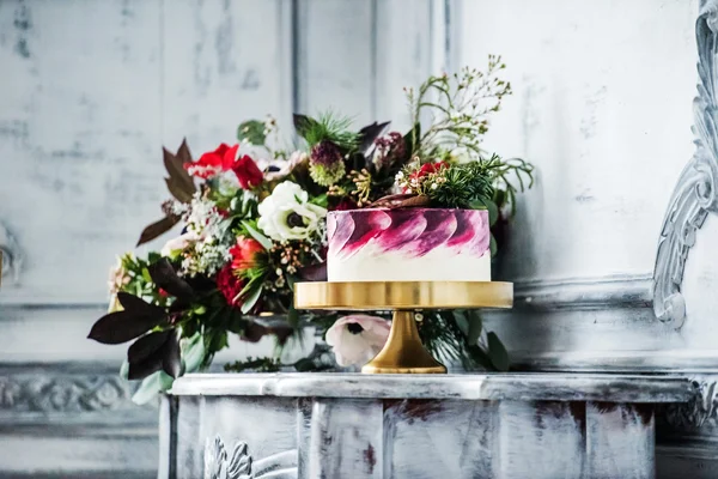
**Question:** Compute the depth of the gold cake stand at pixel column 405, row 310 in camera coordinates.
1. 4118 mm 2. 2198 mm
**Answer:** 2.

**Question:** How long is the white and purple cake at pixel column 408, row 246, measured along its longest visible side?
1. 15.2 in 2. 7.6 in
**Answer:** 2.

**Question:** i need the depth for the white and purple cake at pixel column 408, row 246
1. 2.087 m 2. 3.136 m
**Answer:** 1.

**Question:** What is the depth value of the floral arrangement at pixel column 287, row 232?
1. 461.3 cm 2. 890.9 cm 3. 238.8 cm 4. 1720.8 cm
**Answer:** 3.

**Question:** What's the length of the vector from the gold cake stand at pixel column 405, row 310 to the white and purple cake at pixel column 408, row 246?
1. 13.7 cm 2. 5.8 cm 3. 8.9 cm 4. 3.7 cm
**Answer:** 1.

